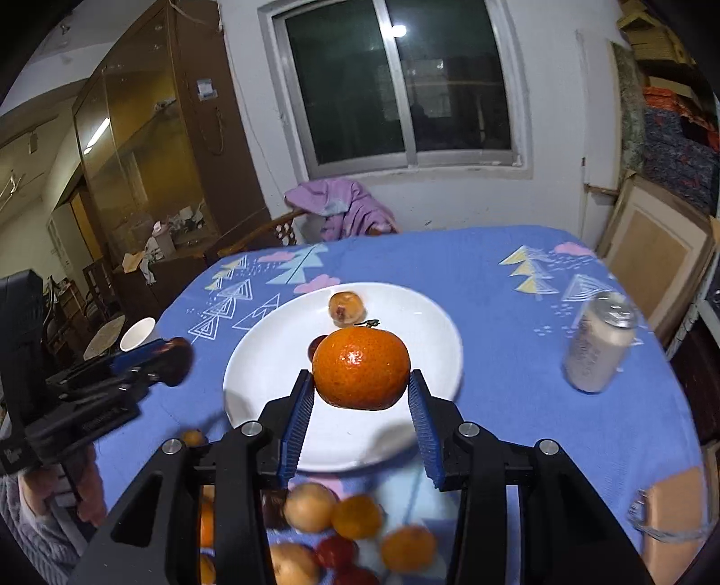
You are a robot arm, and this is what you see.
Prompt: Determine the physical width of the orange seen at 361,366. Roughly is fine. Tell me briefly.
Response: The width of the orange seen at 361,366 is 42 mm.

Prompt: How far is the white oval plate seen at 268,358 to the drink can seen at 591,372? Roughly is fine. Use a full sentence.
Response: The Euclidean distance from the white oval plate seen at 268,358 to the drink can seen at 591,372 measures 361 mm.

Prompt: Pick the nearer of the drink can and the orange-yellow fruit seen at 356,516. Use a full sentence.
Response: In the comparison between the drink can and the orange-yellow fruit seen at 356,516, the closer to the camera is the orange-yellow fruit.

